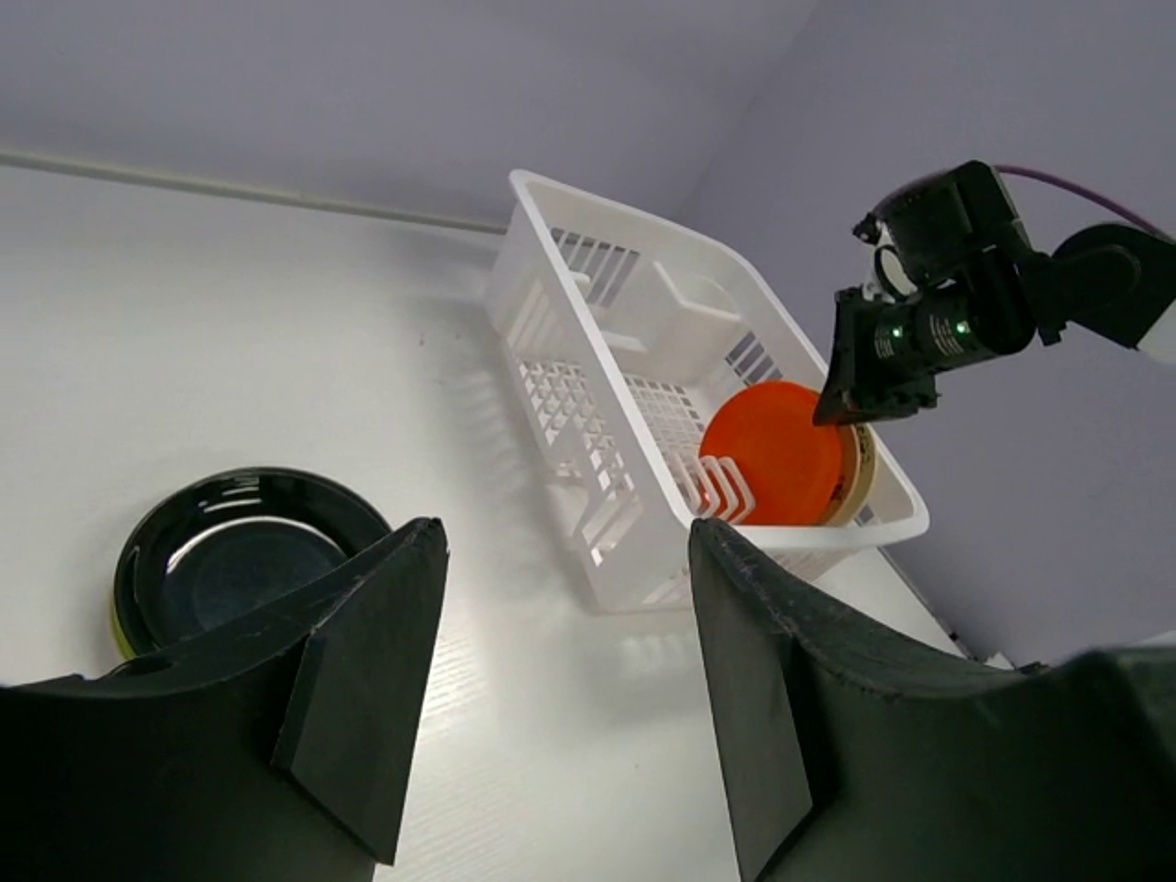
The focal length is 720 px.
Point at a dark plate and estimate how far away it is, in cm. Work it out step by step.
Location: (243, 537)
Edge pixels: (115, 598), (344, 489)
Size in pixels = sqrt((344 - 115)^2 + (598 - 489)^2) = 254 px
True size ≈ 13.3 cm
Depth = focal length * true size / size in pixels = 720 * 13.3 / 254 = 37.7 cm
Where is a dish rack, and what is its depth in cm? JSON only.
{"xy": [634, 322], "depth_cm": 78.7}
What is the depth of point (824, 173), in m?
0.90
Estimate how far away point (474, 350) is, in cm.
68.6
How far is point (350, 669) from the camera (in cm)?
9.4
